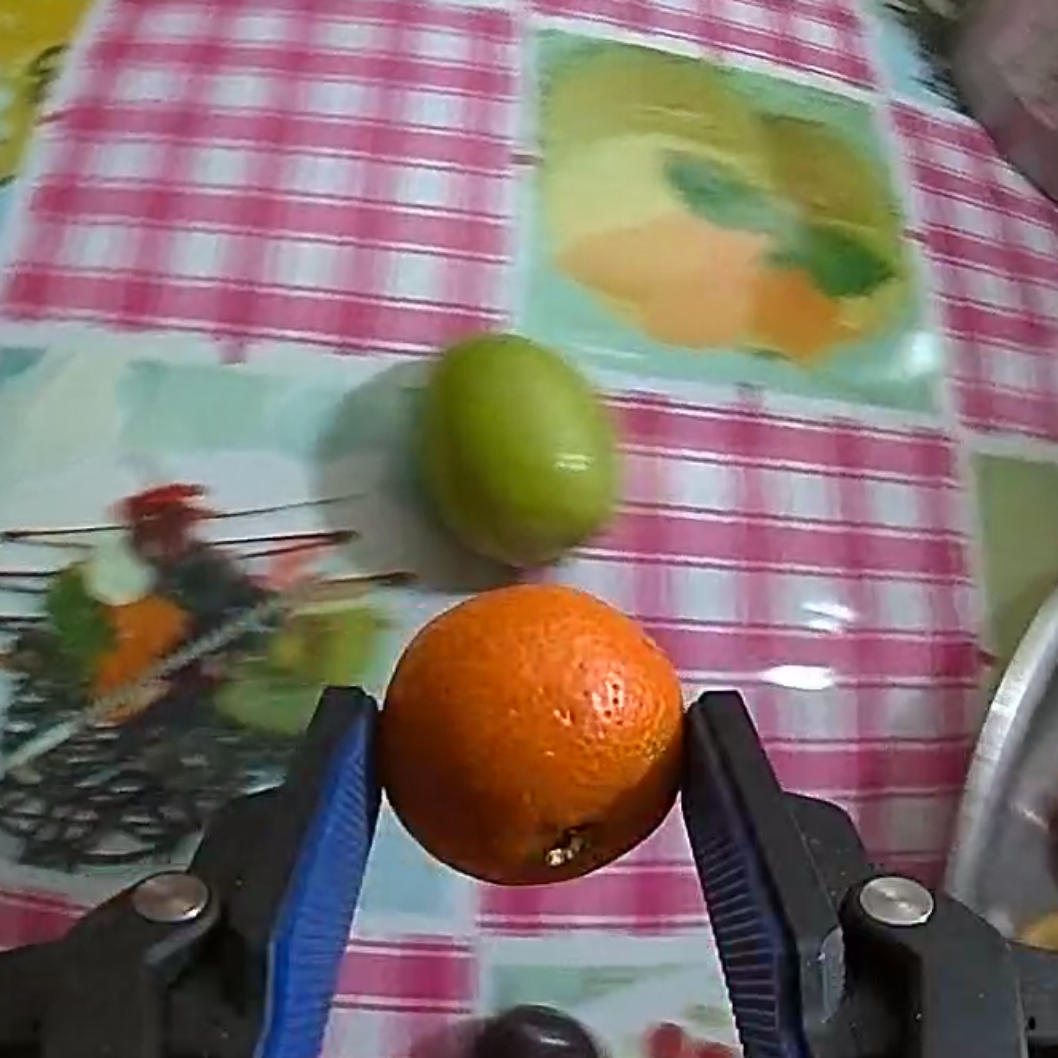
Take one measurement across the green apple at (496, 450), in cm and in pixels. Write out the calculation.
True size ≈ 3.9 cm
Edges: (418, 450), (615, 450)
Size in pixels = 615 - 418 = 197 px
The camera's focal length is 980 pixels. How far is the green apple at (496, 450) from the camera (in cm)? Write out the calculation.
Depth = focal length × true size / size in pixels = 980 × 3.9 / 197 = 19.4 cm
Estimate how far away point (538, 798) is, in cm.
10.6
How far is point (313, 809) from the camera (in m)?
0.09
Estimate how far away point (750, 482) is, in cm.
22.8
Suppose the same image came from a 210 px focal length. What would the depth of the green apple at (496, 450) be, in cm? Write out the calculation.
Depth = focal length × true size / size in pixels = 210 × 3.9 / 197 = 4.2 cm
